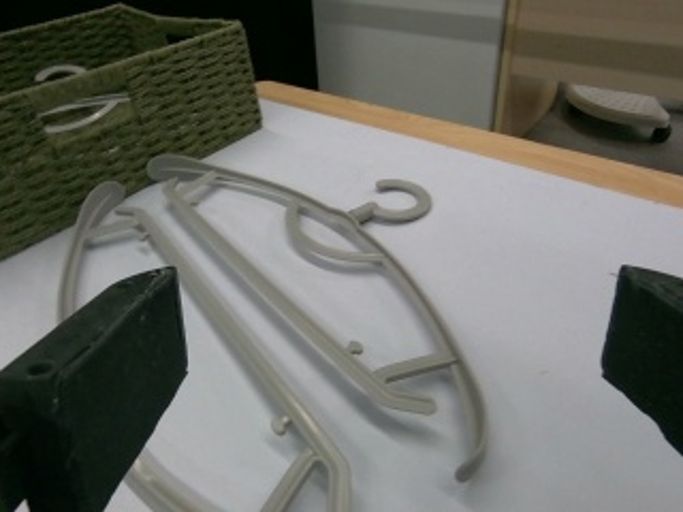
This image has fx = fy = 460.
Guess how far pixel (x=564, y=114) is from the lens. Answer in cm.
182.8 centimeters
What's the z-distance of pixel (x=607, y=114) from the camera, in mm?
1627 millimeters
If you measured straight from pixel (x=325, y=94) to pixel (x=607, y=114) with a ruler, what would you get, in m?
1.396 meters
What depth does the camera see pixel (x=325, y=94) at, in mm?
665 millimeters
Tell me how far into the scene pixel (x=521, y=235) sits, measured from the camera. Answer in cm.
36.5 centimeters
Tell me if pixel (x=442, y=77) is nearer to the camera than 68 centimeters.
no
